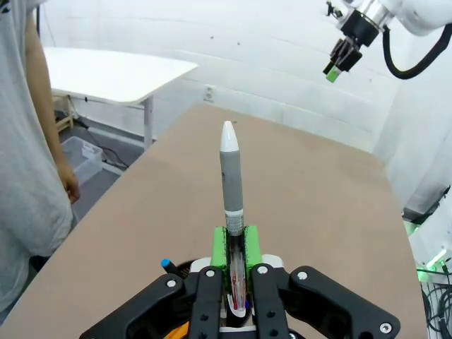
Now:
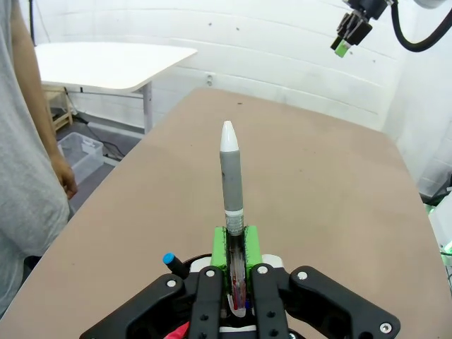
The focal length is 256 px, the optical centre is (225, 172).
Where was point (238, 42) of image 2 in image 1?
[239, 56]
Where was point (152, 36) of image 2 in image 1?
[156, 46]
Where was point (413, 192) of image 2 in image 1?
[396, 211]
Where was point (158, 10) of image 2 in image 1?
[162, 22]
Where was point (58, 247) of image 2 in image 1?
[67, 249]
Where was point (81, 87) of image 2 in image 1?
[86, 96]
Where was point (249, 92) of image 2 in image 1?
[247, 106]
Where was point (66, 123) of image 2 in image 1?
[66, 127]
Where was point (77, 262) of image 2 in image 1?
[84, 263]
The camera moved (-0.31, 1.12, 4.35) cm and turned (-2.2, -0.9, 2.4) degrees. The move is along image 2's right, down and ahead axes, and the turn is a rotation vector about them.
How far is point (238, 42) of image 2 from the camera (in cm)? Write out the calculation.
Match in image 1: (239, 56)
Lens distortion: too large to triangulate
Depth by eye ≈ 148.1 cm
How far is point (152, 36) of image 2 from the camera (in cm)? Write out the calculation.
Match in image 1: (156, 46)
Lens distortion: too large to triangulate
Depth by eye ≈ 158.8 cm
